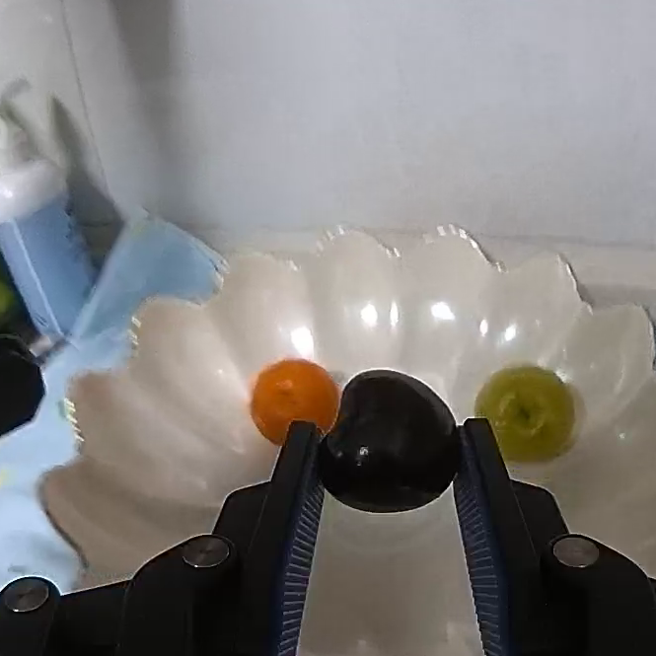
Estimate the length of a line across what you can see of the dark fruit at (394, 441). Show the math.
Actual size ≈ 2.7 cm
Endpoints: (366, 510), (420, 381)
Size in pixels = √((420 − 366)² + (510 − 381)²) = 140 px
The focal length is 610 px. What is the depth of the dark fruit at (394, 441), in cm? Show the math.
Depth = focal length × actual size ÷ size in pixels = 610 × 2.7 ÷ 140 = 11.8 cm
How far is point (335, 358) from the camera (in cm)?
35.0
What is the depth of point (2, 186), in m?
0.327
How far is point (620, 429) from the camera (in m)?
0.261
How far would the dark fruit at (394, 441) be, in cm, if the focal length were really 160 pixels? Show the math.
Depth = focal length × actual size ÷ size in pixels = 160 × 2.7 ÷ 140 = 3.1 cm
